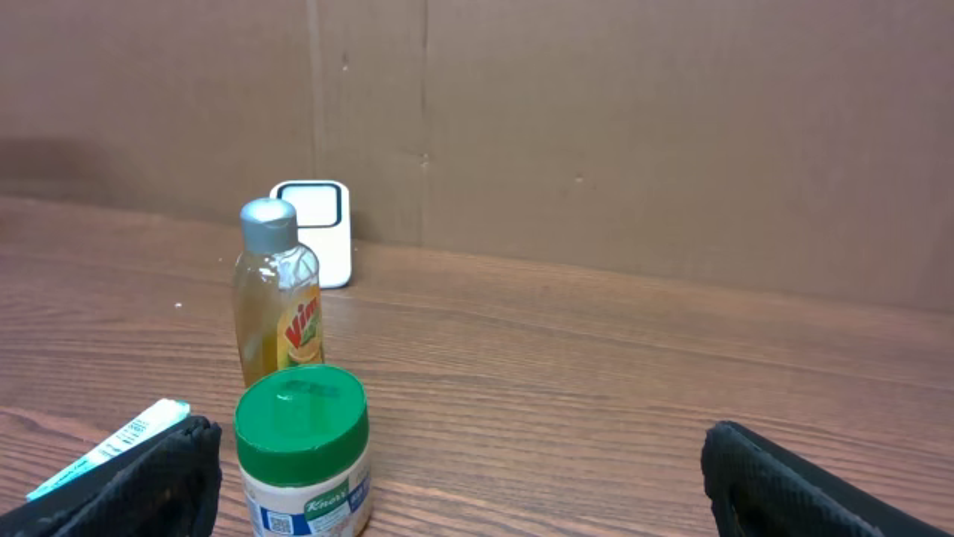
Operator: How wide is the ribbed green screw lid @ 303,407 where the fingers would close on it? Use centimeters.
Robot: About 6.2 centimeters.
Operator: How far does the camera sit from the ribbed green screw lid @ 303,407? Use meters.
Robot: About 0.246 meters.
